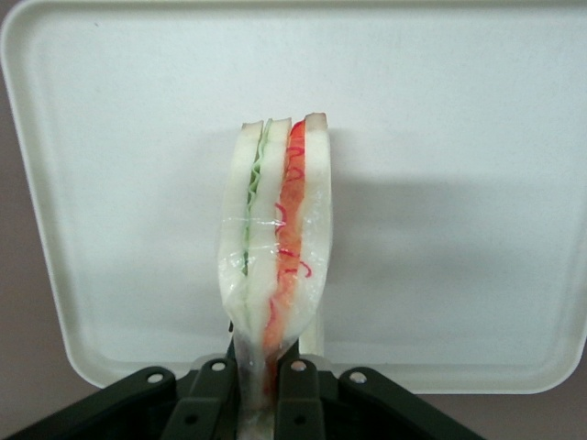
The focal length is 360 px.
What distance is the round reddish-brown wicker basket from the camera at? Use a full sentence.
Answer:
I can't see the round reddish-brown wicker basket here.
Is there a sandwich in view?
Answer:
Yes.
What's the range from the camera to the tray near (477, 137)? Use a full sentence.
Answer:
The z-distance from the camera to the tray near (477, 137) is 225 mm.
